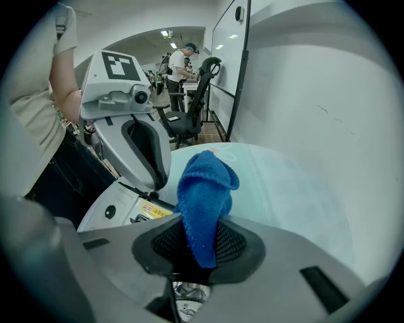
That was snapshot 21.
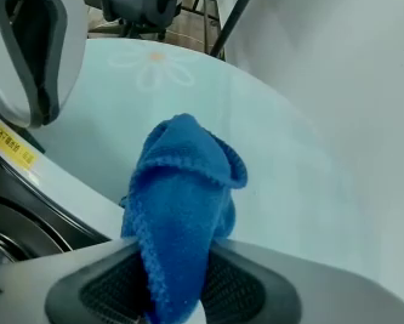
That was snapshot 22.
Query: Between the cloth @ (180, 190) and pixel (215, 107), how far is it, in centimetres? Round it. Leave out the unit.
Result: 22
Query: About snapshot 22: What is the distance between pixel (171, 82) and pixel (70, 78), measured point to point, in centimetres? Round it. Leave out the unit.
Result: 19
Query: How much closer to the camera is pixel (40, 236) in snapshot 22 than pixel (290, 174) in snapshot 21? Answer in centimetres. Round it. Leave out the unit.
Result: 17
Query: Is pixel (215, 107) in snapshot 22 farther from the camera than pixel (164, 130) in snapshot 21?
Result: yes
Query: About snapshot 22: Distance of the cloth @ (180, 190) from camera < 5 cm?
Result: no
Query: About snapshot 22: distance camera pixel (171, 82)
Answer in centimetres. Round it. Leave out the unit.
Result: 26
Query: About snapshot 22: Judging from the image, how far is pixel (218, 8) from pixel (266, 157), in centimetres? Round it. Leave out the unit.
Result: 214
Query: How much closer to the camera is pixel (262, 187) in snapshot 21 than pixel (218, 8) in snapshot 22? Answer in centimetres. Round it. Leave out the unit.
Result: 139
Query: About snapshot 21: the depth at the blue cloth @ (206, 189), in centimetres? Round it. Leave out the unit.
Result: 9
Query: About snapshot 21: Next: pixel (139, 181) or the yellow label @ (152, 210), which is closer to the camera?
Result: pixel (139, 181)
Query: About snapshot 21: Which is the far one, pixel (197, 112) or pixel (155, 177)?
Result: pixel (197, 112)
